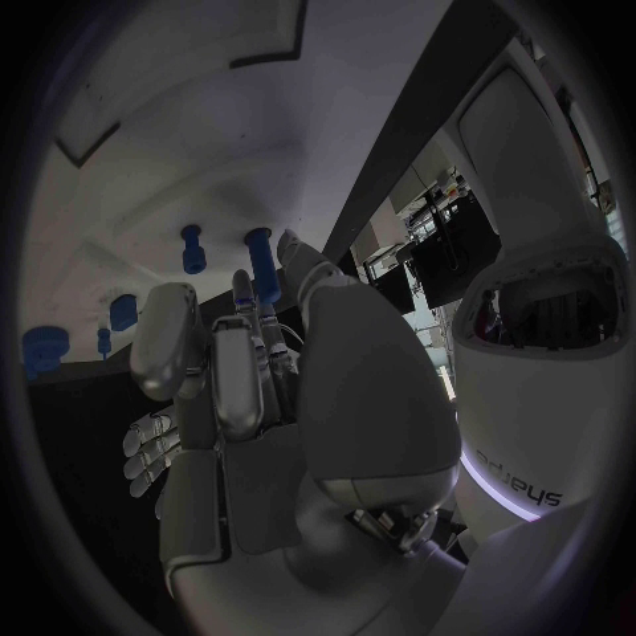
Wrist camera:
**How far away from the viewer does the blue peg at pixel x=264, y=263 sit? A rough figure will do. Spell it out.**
twelve centimetres

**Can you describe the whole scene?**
A grey robotic hand reaches toward a pale work surface with several small blue parts on it. A rounded robot arm segment fills the right side, and a cluttered room is visible in the background. The view is dark and rounded at the edges, as if through a wide-angle lens.

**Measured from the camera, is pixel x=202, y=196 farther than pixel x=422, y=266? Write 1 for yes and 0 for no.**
0

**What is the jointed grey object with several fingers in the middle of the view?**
It is a robotic hand.

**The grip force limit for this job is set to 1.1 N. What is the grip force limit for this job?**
1.1 N

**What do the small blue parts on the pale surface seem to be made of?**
Probably plastic

